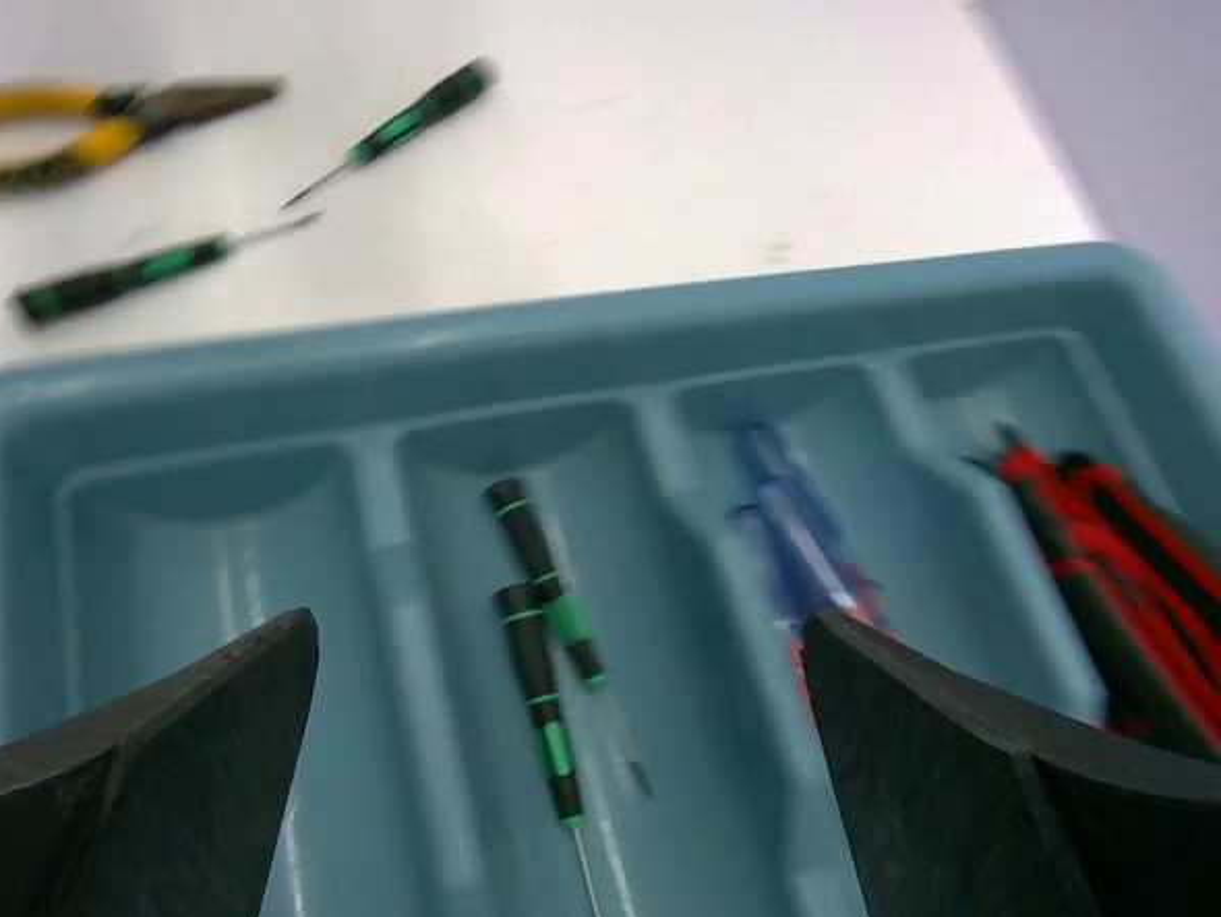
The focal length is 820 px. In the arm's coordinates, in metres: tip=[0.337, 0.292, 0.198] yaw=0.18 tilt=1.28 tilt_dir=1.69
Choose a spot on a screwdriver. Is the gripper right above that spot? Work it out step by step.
Screwdriver: at (456, 92)
Spot straight below the gripper: (473, 768)
Gap right in the image ≈ -0.026 m
Gap up in the image ≈ 0.373 m
Image right, in the arm's axes = (cos(yaw), sin(yaw)) = (cos(0.18), sin(0.18)) = (0.984, 0.179)
Image up, in the arm's axes = (-sin(yaw), cos(yaw)) = (-0.179, 0.984)
Move = gap right × image right + gap up × image up = -0.026 × (0.984, 0.179) + 0.373 × (-0.179, 0.984) = (-0.092, 0.362) m
Goal = tip + move = (0.337, 0.292) + (-0.092, 0.362) = (0.245, 0.654) m
Distance to move = √((-0.092)² + 0.362²) = 0.374 m
Lined up (within 0.02 m)? 0.374 ≥ 0.02, so no
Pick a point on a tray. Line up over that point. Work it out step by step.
Tray: at (133, 508)
Spot straight below the gripper: (473, 768)
Gap right in the image ≈ -0.138 m
Gap up in the image ≈ 0.091 m
Image right, in the arm's axes = (cos(yaw), sin(yaw)) = (cos(0.18), sin(0.18)) = (0.984, 0.179)
Image up, in the arm's axes = (-sin(yaw), cos(yaw)) = (-0.179, 0.984)
Move = gap right × image right + gap up × image up = -0.138 × (0.984, 0.179) + 0.091 × (-0.179, 0.984) = (-0.152, 0.065) m
Goal = tip + move = (0.337, 0.292) + (-0.152, 0.065) = (0.185, 0.357) m
Distance to move = √((-0.152)² + 0.065²) = 0.165 m
Lined up before moving (within 0.02 m)? 0.165 ≥ 0.02, so no
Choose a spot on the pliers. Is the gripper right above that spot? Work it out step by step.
Pliers: at (137, 114)
Spot straight below the gripper: (473, 768)
Gap right in the image ≈ -0.191 m
Gap up in the image ≈ 0.325 m
Image right, in the arm's axes = (cos(yaw), sin(yaw)) = (cos(0.18), sin(0.18)) = (0.984, 0.179)
Image up, in the arm's axes = (-sin(yaw), cos(yaw)) = (-0.179, 0.984)
Move = gap right × image right + gap up × image up = -0.191 × (0.984, 0.179) + 0.325 × (-0.179, 0.984) = (-0.246, 0.286) m
Goal = tip + move = (0.337, 0.292) + (-0.246, 0.286) = (0.091, 0.578) m
Distance to move = √((-0.246)² + 0.286²) = 0.377 m
Lined up (within 0.02 m)? 0.377 ≥ 0.02, so no
